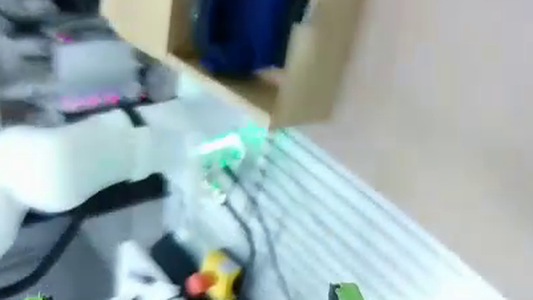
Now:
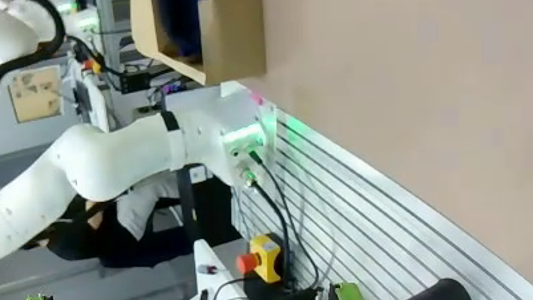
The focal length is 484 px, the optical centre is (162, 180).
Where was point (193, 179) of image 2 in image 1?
hidden
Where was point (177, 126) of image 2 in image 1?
[143, 128]
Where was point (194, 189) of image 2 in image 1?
hidden
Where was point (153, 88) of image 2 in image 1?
[49, 37]
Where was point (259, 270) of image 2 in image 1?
[214, 291]
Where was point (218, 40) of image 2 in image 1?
[305, 79]
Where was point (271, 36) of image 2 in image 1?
[358, 81]
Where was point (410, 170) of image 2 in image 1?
[528, 294]
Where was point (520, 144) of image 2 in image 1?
out of view
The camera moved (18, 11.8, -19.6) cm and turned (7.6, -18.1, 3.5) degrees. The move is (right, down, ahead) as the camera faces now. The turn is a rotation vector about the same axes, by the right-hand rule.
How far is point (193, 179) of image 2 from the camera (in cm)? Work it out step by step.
Same point in image 1: hidden, so can't triangulate
Estimated depth ~ 239.1 cm
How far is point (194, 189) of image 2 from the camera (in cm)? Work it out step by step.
Same point in image 1: hidden, so can't triangulate
Estimated depth ~ 240.0 cm
